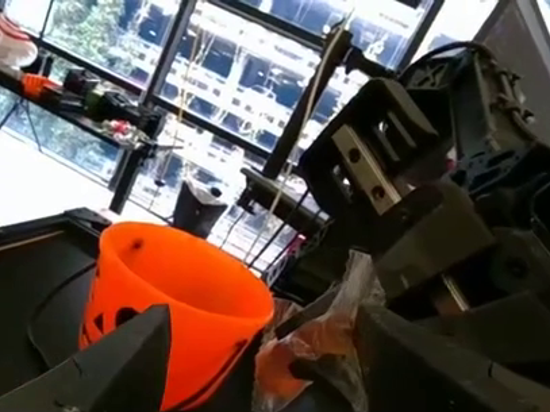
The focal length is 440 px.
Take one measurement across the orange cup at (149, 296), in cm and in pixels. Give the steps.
Real size ≈ 14.8 cm
Opposite edges: (99, 258), (234, 361)
Size in the image = √((234 - 99)² + (361 - 258)²) = 170 px
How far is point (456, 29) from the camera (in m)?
2.941
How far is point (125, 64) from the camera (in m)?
3.484
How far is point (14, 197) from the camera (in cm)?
274.4
